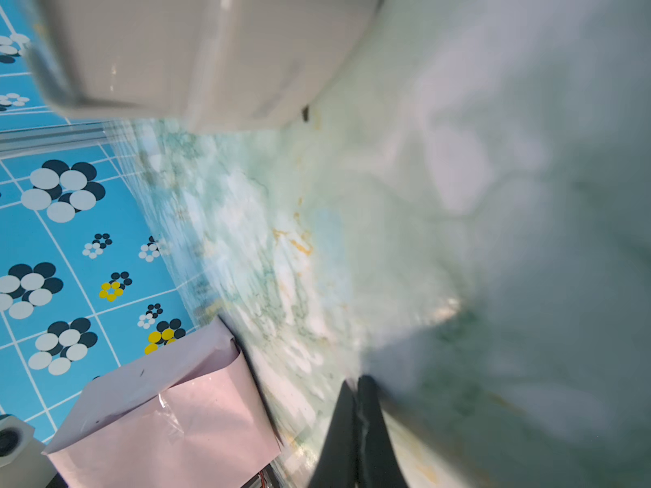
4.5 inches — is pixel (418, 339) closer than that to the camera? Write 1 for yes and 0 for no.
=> 1
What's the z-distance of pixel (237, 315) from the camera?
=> That's 9.3 inches.
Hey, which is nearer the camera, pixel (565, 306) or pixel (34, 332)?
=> Should be pixel (565, 306).
